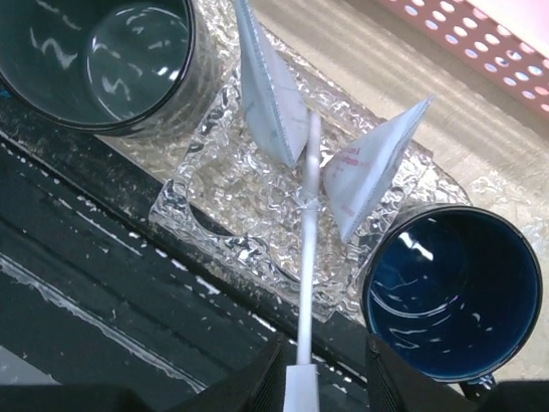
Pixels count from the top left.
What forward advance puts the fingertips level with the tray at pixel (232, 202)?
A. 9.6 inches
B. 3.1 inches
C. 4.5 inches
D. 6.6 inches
B. 3.1 inches
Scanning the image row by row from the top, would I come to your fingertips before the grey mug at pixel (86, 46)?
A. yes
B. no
B. no
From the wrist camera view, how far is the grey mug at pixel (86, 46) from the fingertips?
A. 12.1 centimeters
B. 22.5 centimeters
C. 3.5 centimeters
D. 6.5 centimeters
B. 22.5 centimeters
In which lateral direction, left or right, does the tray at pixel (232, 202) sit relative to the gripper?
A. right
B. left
B. left
